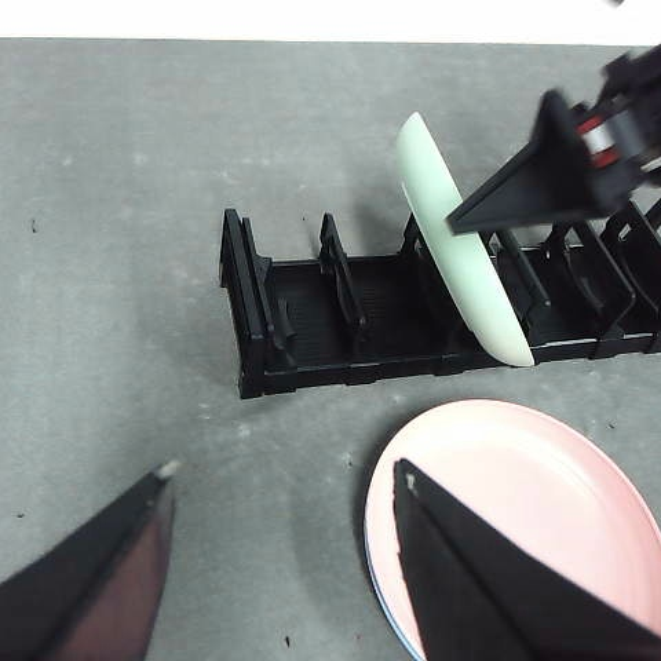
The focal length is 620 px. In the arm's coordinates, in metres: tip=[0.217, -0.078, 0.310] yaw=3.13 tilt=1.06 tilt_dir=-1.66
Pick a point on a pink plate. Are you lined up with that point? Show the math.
Pink plate: pixel (522, 511)
Spot straight below the gripper: below the picture
Gap right in the picture ≈ 0.200 m
Gap up in the picture ≈ 0.125 m
Picture right, in the arm's axes = (cos(yaw), sin(yaw)) = (cos(3.13), sin(3.13)) = (-1.000, 0.012)
Picture up, in the arm's axes = (-sin(yaw), cos(yaw)) = (-0.012, -1.000)
Move = gap right · picture right + gap up · picture up = 0.200 · (-1.000, 0.012) + 0.125 · (-0.012, -1.000) = (-0.202, -0.123) m
Goal = tip + move = (0.217, -0.078) + (-0.202, -0.123) = (0.015, -0.201) m
Length of the move = √((-0.202)² + (-0.123)²) = 0.237 m
Lined up (within 0.02 m)? 0.237 ≥ 0.02, so no
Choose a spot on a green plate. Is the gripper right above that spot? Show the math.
Green plate: pixel (460, 276)
Spot straight below the gripper: below the picture
Gap right in the picture ≈ 0.125 m
Gap up in the picture ≈ 0.210 m
Picture right, in the arm's axes = (cos(yaw), sin(yaw)) = (cos(3.13), sin(3.13)) = (-1.000, 0.012)
Picture up, in the arm's axes = (-sin(yaw), cos(yaw)) = (-0.012, -1.000)
Move = gap right · picture right + gap up · picture up = 0.125 · (-1.000, 0.012) + 0.210 · (-0.012, -1.000) = (-0.128, -0.208) m
Goal = tip + move = (0.217, -0.078) + (-0.128, -0.208) = (0.089, -0.286) m
Length of the move = √((-0.128)² + (-0.208)²) = 0.244 m
Lined up (within 0.02 m)? 0.244 ≥ 0.02, so no
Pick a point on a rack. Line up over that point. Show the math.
Rack: pixel (303, 325)
Spot straight below the gripper: below the picture
Gap right in the picture ≈ 0.048 m
Gap up in the picture ≈ 0.264 m
Picture right, in the arm's axes = (cos(yaw), sin(yaw)) = (cos(3.13), sin(3.13)) = (-1.000, 0.012)
Picture up, in the arm's axes = (-sin(yaw), cos(yaw)) = (-0.012, -1.000)
Move = gap right · picture right + gap up · picture up = 0.048 · (-1.000, 0.012) + 0.264 · (-0.012, -1.000) = (-0.051, -0.263) m
Goal = tip + move = (0.217, -0.078) + (-0.051, -0.263) = (0.166, -0.341) m
Length of the move = √((-0.051)² + (-0.263)²) = 0.268 m
Lined up before the move (within 0.02 m)? 0.268 ≥ 0.02, so no
